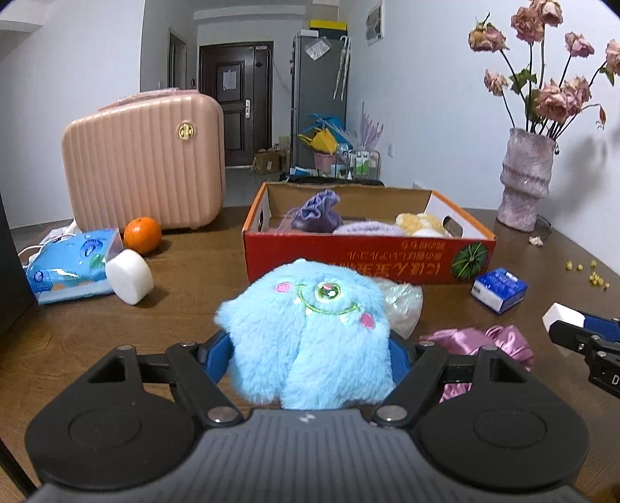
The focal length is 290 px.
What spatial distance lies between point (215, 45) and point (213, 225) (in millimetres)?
4580

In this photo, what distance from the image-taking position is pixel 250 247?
0.318 meters

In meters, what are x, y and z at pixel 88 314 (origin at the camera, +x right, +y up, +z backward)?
(-0.268, -0.067, -0.274)

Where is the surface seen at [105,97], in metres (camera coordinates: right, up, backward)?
(-1.860, 1.486, -1.852)

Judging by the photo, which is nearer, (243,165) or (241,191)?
(241,191)

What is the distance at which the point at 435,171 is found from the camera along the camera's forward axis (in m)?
1.303

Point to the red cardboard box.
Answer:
(348,259)

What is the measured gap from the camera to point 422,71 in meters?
1.249

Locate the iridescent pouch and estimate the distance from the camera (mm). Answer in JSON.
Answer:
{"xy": [401, 305], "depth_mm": 236}

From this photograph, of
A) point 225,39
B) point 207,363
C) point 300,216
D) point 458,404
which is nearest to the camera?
point 458,404

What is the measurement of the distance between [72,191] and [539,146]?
37.36 inches

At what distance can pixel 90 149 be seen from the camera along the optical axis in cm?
36.2

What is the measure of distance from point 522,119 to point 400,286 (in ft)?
2.979

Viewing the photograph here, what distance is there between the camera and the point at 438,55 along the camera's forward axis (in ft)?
3.505

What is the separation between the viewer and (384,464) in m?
0.043

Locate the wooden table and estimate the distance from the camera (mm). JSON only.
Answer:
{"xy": [186, 309], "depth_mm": 302}

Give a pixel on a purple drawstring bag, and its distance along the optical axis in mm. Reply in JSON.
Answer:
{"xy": [316, 213], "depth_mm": 358}

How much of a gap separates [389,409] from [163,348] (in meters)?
0.250

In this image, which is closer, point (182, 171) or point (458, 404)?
point (458, 404)

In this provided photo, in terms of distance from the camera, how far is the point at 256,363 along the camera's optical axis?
117mm

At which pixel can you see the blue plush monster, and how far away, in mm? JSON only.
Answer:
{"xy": [305, 329], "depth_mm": 124}

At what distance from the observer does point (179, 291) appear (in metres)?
0.329

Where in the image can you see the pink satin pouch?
(481,342)
